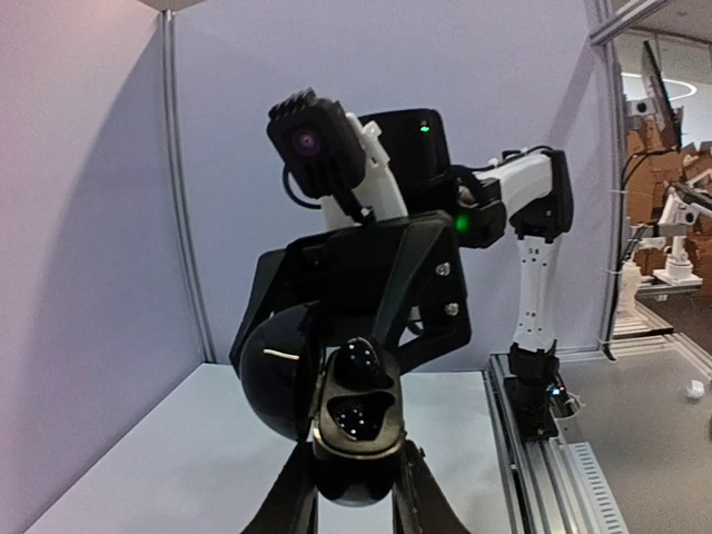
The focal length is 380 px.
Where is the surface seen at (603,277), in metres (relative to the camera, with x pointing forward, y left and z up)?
(0.751, -0.583, -0.038)

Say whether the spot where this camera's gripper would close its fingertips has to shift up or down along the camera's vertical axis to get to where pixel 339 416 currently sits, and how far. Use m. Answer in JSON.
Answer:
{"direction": "up", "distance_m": 0.018}

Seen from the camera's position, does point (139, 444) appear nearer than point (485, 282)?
Yes

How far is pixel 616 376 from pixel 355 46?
91.7cm

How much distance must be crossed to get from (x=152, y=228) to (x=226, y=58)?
0.440 m

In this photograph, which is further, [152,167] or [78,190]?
[152,167]

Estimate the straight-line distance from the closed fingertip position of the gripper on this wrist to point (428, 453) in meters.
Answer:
0.554

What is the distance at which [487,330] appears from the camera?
32.77 inches

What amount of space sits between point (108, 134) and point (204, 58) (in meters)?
0.314

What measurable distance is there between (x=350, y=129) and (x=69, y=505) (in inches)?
27.53

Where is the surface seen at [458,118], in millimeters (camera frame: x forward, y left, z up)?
(732, -221, 297)

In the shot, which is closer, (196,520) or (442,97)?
(196,520)

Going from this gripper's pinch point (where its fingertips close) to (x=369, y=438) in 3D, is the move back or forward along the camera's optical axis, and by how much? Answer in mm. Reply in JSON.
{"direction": "back", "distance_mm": 18}

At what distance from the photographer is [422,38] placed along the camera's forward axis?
27.55 inches

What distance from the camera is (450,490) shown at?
0.476 meters

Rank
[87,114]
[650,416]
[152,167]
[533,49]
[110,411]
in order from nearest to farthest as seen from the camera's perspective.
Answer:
[650,416]
[87,114]
[110,411]
[533,49]
[152,167]

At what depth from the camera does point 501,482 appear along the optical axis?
47.3 centimetres

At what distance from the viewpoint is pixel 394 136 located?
0.252 metres

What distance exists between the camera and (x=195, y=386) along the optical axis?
0.819 meters

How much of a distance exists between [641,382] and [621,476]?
1.004 feet

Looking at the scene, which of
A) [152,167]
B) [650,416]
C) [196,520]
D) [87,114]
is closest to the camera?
[196,520]

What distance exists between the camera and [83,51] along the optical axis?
0.534 metres

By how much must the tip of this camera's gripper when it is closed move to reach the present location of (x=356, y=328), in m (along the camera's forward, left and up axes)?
(0.122, -0.002, 0.014)

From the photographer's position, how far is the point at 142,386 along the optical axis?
71.5 centimetres

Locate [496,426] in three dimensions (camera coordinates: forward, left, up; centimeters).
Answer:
(60.1, -25.7, -29.6)

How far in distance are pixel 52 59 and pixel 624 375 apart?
1303 mm

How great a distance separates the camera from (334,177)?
188 mm
